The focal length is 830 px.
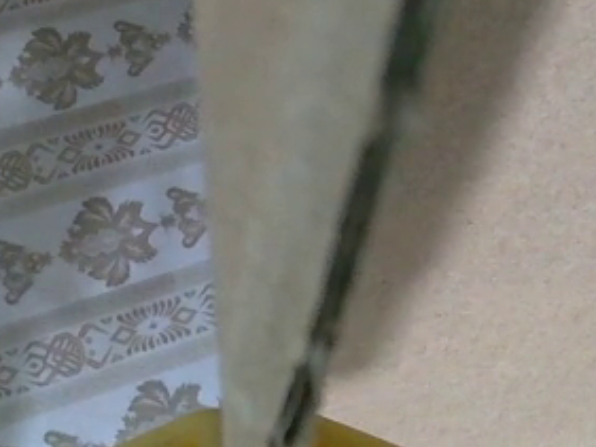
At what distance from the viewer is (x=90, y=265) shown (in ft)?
2.008

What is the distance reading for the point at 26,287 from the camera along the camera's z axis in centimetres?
59.9

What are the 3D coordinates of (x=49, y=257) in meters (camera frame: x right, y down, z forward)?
(-0.184, 0.025, 0.606)

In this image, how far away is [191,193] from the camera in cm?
63.6

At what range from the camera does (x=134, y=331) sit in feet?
2.009

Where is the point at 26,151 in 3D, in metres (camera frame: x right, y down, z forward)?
(-0.206, -0.054, 0.613)

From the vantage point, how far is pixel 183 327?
2.035ft

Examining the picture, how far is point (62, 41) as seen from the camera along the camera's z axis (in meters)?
0.631

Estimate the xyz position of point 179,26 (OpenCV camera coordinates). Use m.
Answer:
(-0.096, -0.159, 0.653)

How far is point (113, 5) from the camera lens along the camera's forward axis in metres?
0.644

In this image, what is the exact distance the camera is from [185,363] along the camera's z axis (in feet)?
2.024

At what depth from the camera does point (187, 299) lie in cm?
62.4
